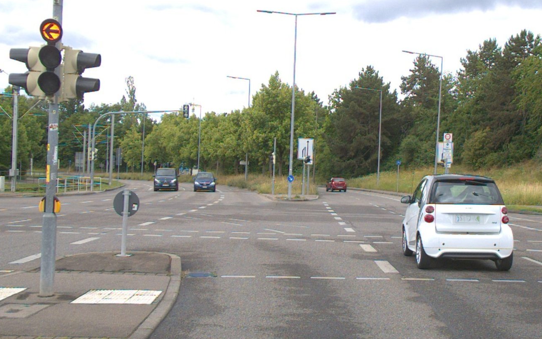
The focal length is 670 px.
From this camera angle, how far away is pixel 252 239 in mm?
16006

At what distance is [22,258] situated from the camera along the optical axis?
11851 millimetres

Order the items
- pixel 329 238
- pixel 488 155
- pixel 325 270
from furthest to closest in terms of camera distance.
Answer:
pixel 488 155, pixel 329 238, pixel 325 270

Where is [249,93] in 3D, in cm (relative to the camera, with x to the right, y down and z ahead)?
(-232, -775, 7277)

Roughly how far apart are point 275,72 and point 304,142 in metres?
12.4

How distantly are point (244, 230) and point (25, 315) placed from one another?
11.7 m

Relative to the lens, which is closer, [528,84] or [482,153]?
[528,84]

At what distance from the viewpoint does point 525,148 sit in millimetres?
67185

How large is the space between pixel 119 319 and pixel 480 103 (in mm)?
68946

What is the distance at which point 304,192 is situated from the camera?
4640 cm

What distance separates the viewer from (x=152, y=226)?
1983 cm

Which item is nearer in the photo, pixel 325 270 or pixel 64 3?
pixel 64 3

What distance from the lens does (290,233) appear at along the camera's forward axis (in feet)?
59.1

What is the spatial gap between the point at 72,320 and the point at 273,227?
13628 mm

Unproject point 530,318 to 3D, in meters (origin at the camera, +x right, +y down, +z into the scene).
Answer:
(2.86, 1.57, 7.23)

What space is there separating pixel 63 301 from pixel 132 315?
1.34 meters

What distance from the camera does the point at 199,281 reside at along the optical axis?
32.3 feet

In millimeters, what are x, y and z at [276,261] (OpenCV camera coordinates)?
(99, 1532, 11865)

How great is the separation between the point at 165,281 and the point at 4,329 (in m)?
3.01

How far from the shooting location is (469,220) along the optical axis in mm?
10620

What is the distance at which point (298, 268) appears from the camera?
11.0 m

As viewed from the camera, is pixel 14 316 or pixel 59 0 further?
pixel 59 0

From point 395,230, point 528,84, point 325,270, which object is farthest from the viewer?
point 528,84
